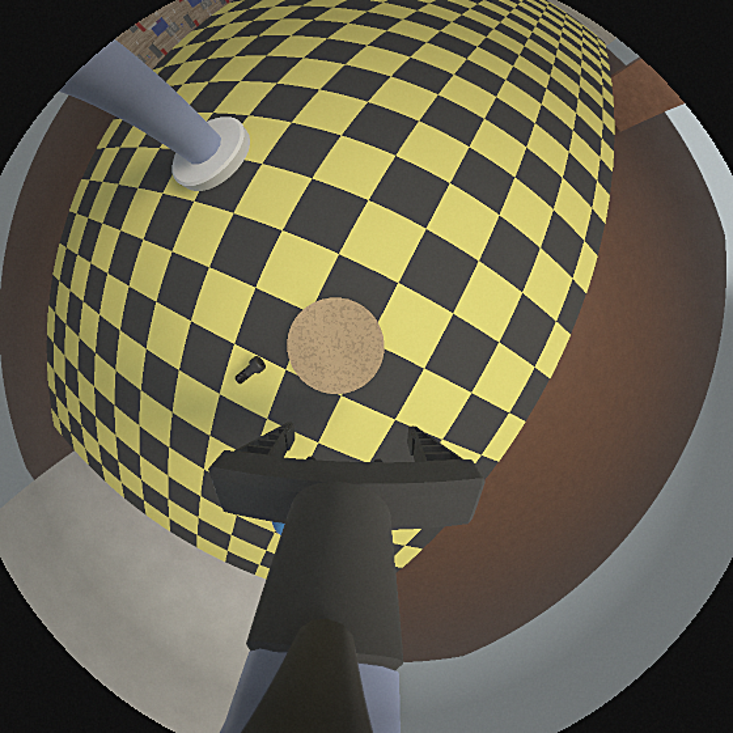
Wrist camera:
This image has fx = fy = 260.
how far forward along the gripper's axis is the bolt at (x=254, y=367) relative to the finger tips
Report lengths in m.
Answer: ~0.052 m.
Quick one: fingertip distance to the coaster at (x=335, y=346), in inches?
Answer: ~3.3 in.
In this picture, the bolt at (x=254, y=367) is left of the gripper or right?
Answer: Left.
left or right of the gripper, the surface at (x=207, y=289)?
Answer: Left.
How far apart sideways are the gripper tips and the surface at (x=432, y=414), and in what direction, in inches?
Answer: Right by 3.0 in.
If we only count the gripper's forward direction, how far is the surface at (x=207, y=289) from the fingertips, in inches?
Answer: ~2.6 in.
